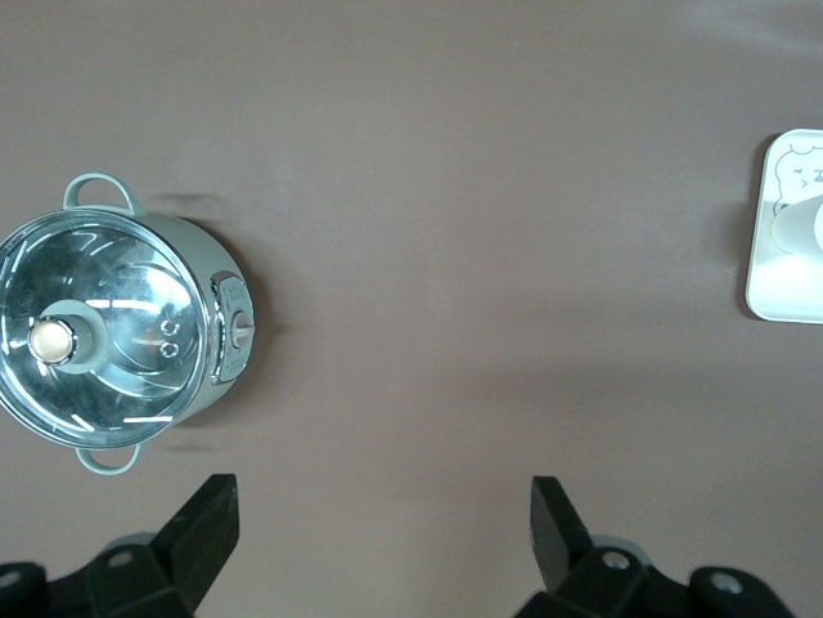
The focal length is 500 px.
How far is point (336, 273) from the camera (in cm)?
60.8
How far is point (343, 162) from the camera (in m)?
0.59
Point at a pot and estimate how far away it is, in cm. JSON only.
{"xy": [126, 314], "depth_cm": 56.2}
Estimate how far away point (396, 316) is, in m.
0.61
